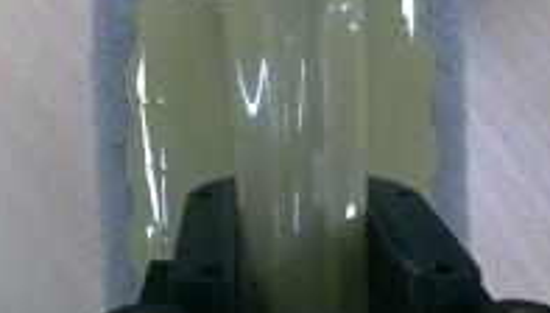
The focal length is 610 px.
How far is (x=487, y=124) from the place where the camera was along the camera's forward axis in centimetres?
22.7

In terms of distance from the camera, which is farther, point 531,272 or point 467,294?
point 531,272

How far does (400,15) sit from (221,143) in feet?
0.14

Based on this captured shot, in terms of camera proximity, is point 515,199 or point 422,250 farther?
point 515,199

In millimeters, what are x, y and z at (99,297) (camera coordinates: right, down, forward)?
(-67, 54, 226)

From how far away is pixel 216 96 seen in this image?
0.11 metres

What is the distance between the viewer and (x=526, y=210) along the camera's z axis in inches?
9.02

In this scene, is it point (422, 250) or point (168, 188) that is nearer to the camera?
point (422, 250)

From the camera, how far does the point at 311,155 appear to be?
0.09 metres

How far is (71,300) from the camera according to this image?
0.739 ft

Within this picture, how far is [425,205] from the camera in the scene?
94 millimetres

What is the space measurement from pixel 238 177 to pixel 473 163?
15.6 cm

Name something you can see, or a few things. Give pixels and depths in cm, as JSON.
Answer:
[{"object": "handle", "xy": [288, 135], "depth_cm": 9.2}]

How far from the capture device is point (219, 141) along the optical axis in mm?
109

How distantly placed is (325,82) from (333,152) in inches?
0.42

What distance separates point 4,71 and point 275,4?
16.1 centimetres

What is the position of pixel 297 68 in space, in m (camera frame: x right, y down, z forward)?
(0.003, -0.013, 0.093)

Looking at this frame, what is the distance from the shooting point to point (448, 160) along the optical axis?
0.13 meters
